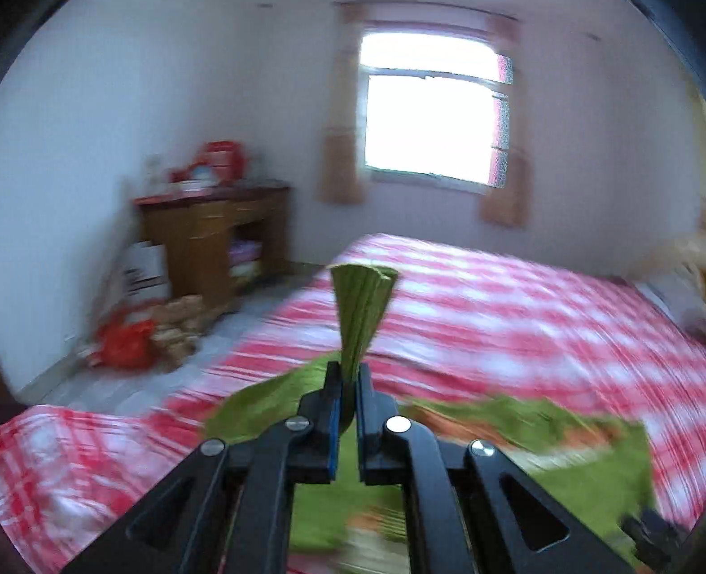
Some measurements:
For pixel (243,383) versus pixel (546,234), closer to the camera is pixel (243,383).
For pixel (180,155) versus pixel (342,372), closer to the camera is pixel (342,372).
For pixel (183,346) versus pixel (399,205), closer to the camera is pixel (183,346).
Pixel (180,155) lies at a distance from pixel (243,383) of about 193 centimetres.
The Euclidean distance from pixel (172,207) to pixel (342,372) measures 151 centimetres.
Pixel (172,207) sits 118 centimetres from the camera.
